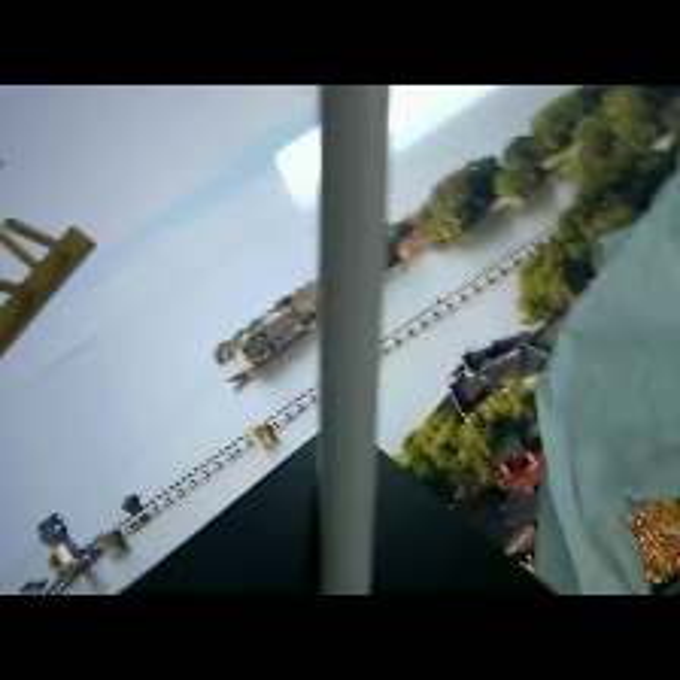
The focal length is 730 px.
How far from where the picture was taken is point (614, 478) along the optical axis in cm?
42.2

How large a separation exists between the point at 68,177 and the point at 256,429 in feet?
0.766

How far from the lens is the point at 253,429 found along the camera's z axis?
1.652ft

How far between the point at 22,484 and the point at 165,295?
6.64 inches

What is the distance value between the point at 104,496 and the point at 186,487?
0.192ft

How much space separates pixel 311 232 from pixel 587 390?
0.710 feet

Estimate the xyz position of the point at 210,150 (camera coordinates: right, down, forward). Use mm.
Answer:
(-77, -147, 533)

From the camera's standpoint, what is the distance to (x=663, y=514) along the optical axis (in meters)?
0.466

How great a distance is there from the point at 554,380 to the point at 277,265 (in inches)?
8.05

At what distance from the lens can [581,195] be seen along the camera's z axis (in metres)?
0.511

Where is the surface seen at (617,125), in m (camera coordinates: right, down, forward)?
(0.212, -0.159, 0.513)

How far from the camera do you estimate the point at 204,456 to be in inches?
20.12

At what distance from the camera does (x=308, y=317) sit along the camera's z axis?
50.8cm

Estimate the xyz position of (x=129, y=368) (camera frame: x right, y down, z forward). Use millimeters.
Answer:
(-134, 12, 521)

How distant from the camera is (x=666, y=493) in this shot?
419 mm

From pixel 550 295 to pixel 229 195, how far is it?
239 mm

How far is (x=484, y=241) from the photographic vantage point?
0.515m

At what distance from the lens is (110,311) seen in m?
0.526
